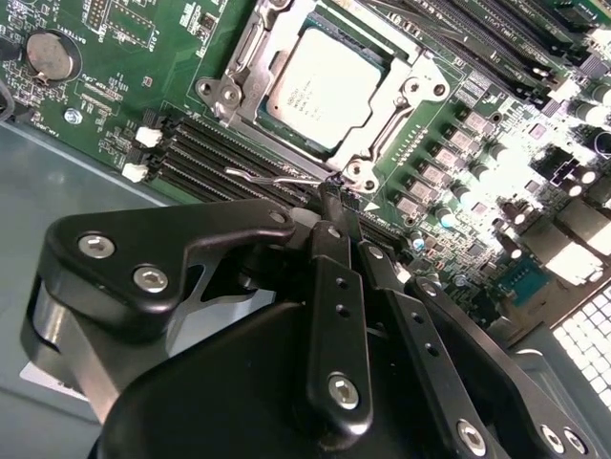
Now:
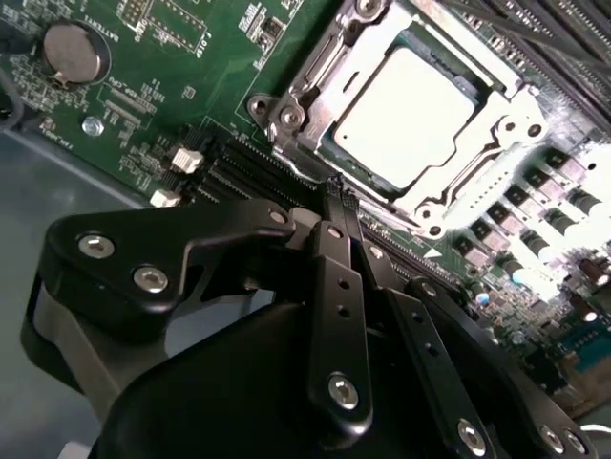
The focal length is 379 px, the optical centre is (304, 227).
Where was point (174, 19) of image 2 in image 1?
[128, 22]
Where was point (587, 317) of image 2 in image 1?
[513, 255]
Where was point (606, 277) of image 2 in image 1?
[522, 216]
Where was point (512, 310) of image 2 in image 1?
[451, 255]
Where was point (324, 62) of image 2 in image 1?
[249, 46]
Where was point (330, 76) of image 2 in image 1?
[257, 58]
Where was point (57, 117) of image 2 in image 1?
[44, 110]
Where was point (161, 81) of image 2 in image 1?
[124, 74]
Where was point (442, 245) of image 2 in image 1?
[378, 198]
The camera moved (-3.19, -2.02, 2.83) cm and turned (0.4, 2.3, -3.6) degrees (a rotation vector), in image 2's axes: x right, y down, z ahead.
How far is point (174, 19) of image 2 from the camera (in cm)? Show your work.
In image 1: (128, 22)
Lens distortion: small
With the camera's turn undone = (128, 22) rotated by (-0.4, -2.3, 3.6) degrees = (123, 10)
Shift in x = 123 - 174 = -51 px
Pixels from centre = 123 - 304 = -181 px
Depth = (focal length · move right - pixels from centre · move ahead) / shift = (379 · (-3.19) - (-181) · 2.83) / (-51) = (-1209.01 - (-512.23)) / (-51) = -696.78 / (-51) = 13.7 cm
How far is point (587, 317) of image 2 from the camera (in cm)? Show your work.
In image 1: (513, 255)
Lens distortion: small
With the camera's turn undone = (513, 255) rotated by (-0.4, -2.3, 3.6) degrees = (492, 269)
Shift in x = 492 - 587 = -95 px
Pixels from centre = 492 - 304 = 188 px
Depth = (focal length · move right - pixels from centre · move ahead) / shift = (379 · (-3.19) - 188 · 2.83) / (-95) = (-1209.01 - 532.04) / (-95) = -1741.05 / (-95) = 18.3 cm
